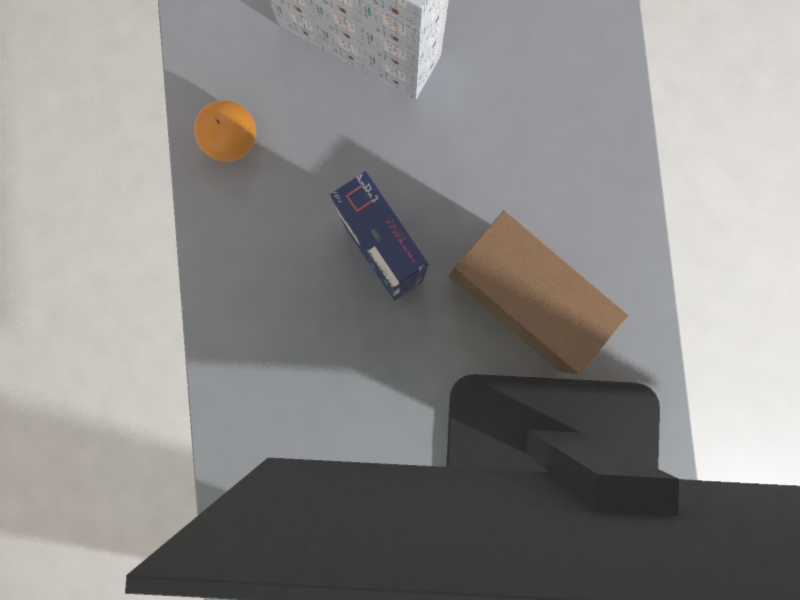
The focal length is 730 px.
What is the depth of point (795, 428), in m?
1.692
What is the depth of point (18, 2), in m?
1.757
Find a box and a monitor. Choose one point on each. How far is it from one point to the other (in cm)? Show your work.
Box: at (380, 235), depth ≈ 61.5 cm
Monitor: at (494, 516), depth ≈ 47.1 cm
Difference across the image ≈ 20.7 cm
Depth difference = 61.5 − 47.1 = 14.4 cm
Distance = √(difference across the image² + depth difference²) = √(20.7² + 14.4²) = 25.2 cm
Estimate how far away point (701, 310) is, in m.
1.710
